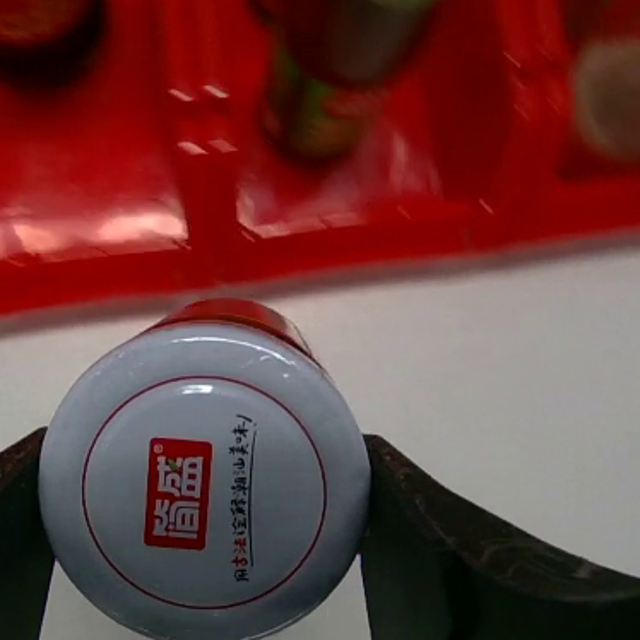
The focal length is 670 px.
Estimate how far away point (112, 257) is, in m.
0.257
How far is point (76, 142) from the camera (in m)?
0.304
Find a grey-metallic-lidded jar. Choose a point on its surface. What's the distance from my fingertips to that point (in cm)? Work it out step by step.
Where the fingertips would meet: at (209, 445), depth: about 14.9 cm
Grey-metallic-lidded jar: at (206, 457), depth: about 11.7 cm
Ahead = object depth - fingertip depth = 11.7 - 14.9 = -3.2 cm
Right of the fingertips: about 0.1 cm
Down from the fingertips: about -0.1 cm
Total distance = sqrt(ahead^2 + right^2 + down^2) = sqrt((-3.2)^2 + 0.1^2 + (-0.1)^2) = 3.2 cm
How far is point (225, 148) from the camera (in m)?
0.232
